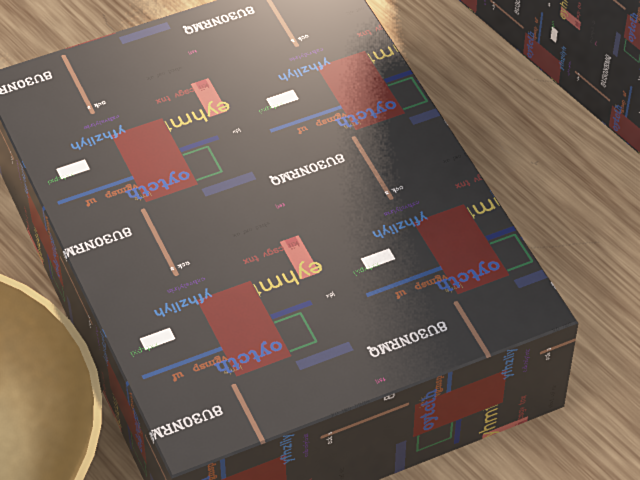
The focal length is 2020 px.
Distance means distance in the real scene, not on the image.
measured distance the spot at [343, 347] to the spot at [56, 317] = 0.112 m
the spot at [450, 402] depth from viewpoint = 0.761 m
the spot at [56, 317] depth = 0.772 m
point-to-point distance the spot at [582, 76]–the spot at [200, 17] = 0.171 m
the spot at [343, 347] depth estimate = 0.751 m
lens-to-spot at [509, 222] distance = 0.788 m
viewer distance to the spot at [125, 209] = 0.792 m
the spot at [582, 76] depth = 0.891 m
